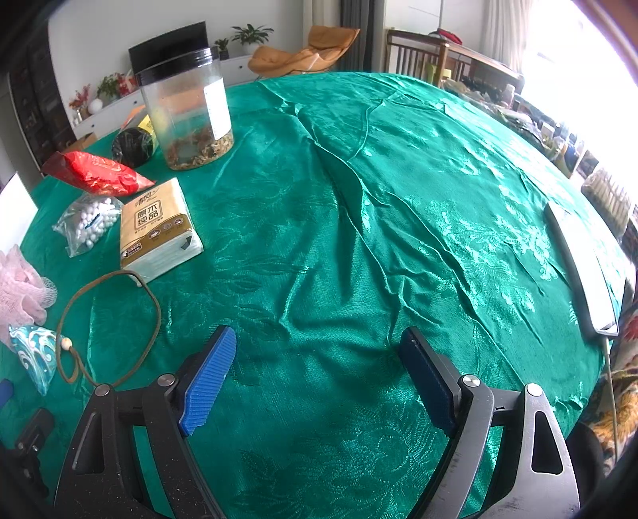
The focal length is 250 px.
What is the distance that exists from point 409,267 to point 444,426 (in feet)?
0.325

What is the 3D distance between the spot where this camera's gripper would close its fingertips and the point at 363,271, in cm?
4.3

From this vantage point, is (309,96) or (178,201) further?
(309,96)

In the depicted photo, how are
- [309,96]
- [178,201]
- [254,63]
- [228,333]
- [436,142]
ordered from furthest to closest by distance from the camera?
[254,63]
[309,96]
[436,142]
[178,201]
[228,333]

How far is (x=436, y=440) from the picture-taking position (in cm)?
8.6

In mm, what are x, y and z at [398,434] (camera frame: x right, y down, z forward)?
(39, 79, 90)

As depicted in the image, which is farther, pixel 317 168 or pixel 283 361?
pixel 317 168

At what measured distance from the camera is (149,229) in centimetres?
13.2

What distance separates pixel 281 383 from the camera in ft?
0.348

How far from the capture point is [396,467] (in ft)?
0.262

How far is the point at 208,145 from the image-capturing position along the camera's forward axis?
20.9 centimetres

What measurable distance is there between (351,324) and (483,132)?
15.65 inches

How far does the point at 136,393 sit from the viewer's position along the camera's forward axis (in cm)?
6.0

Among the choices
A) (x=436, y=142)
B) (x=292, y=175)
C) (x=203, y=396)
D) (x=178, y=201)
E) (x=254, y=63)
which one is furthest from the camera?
(x=254, y=63)

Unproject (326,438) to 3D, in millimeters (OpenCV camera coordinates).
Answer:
(5, 78, 91)

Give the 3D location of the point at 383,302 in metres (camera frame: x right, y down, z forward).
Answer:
(0.037, 0.020, 0.129)

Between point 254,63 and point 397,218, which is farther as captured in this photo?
point 254,63

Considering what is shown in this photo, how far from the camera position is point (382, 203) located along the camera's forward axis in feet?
0.580

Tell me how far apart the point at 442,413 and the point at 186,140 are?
0.893 ft

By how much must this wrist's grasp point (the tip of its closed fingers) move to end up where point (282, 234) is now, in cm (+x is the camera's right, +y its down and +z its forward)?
(-2.3, -5.6, 3.0)

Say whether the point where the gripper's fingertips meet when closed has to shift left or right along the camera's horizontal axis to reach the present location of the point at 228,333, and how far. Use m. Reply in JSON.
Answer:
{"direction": "left", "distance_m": 0.042}

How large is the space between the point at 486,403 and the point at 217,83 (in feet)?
0.938

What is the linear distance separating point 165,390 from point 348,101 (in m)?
0.407

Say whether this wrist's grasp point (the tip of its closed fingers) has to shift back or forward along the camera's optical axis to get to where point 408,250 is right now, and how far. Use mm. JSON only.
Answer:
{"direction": "forward", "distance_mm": 20}

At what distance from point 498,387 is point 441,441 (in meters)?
0.045

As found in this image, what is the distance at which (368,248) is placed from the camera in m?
0.149

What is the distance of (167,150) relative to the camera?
0.200 metres
